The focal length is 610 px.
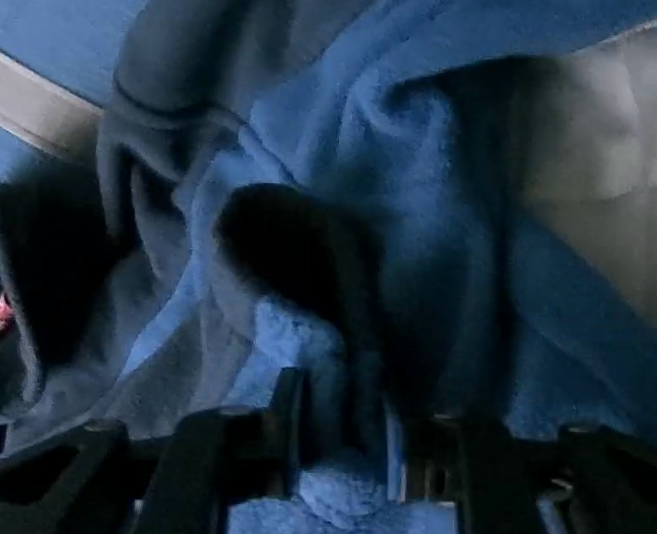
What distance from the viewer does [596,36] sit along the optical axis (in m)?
0.138

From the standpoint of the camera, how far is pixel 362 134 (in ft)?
0.569

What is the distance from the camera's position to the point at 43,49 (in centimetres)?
29.9

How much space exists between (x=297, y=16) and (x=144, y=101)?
0.083 meters

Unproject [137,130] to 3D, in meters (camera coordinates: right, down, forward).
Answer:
(-0.089, -0.063, 0.276)

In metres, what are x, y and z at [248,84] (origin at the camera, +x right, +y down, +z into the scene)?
(-0.034, -0.078, 0.256)

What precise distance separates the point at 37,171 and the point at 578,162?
0.999 feet

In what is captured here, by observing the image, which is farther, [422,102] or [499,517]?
[422,102]

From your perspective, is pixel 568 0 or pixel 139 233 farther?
pixel 139 233

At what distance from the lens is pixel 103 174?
30.4 cm

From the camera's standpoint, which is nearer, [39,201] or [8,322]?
[39,201]

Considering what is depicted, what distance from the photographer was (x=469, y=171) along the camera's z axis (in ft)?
0.512

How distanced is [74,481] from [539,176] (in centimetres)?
14.2

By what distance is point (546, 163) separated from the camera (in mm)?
165

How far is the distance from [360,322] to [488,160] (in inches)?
2.45

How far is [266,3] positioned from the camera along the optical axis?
0.240 m

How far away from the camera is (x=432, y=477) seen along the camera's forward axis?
9.4 cm
